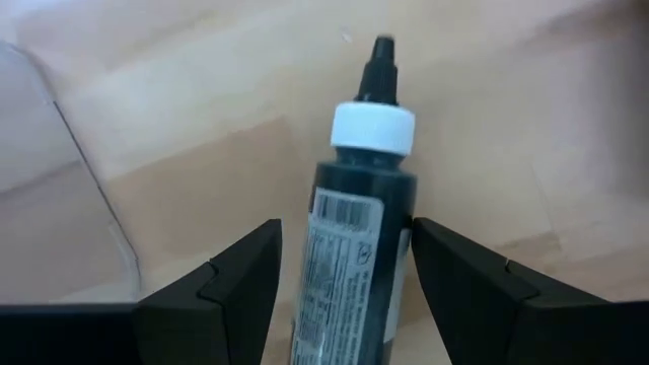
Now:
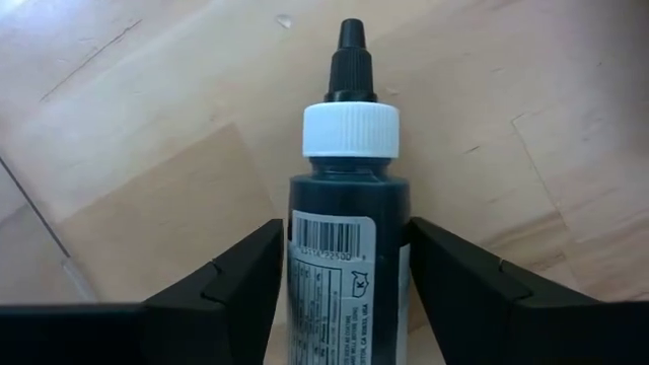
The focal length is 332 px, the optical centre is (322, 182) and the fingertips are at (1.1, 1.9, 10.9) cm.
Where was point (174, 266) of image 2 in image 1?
[217, 233]
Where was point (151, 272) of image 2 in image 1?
[190, 238]
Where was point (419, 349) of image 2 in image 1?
[417, 334]
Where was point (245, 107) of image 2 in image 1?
[296, 102]
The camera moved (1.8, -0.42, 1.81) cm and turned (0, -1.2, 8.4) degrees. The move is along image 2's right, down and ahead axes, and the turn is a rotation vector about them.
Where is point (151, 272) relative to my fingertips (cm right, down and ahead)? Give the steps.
Same point in image 1: (190, 238)
Lens distortion: small
Corrected for the turn = (190, 238) rotated by (0, 1.2, -8.4) degrees = (207, 256)
Shift in x = 207 - 151 = 56 px
Pixels from centre = 207 - 322 = -115 px
Depth = (focal length * move right - pixels from centre * move ahead) / shift = (332 * 1.8 - (-115) * 1.81) / 56 = (597.6 - (-208.15)) / 56 = 805.75 / 56 = 14.4 cm
Right of the camera = (x - centre x) * depth / focal length = (151 - 322) * 14.4 / 332 = -7.4 cm
Down from the camera = (y - centre y) * depth / focal length = (272 - 182) * 14.4 / 332 = 3.9 cm
From the fingertips = (right, down, depth) - fingertips = (-7.4, 3.9, 14.4) - (1.1, 1.9, 10.9) = (-8.5, 2.0, 3.5) cm
Between the fingers? no
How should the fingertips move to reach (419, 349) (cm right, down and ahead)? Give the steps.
Same point in image 1: (417, 334)
Lens distortion: small
Corrected for the turn = (417, 334) rotated by (0, 1.2, -8.4) degrees = (446, 319)
Shift in y = 319 - 349 = -30 px
Pixels from centre = 319 - 182 = 137 px
Depth = (focal length * move down - pixels from centre * move ahead) / shift = (332 * (-0.42) - 137 * 1.81) / (-30) = (-139.44 - 247.97) / (-30) = -387.41 / (-30) = 12.9 cm
Right of the camera = (x - centre x) * depth / focal length = (419 - 322) * 12.9 / 332 = 3.8 cm
Down from the camera = (y - centre y) * depth / focal length = (349 - 182) * 12.9 / 332 = 6.5 cm
From the fingertips = (right, down, depth) - fingertips = (3.8, 6.5, 12.9) - (1.1, 1.9, 10.9) = (2.7, 4.6, 2.0) cm
Between the fingers? no
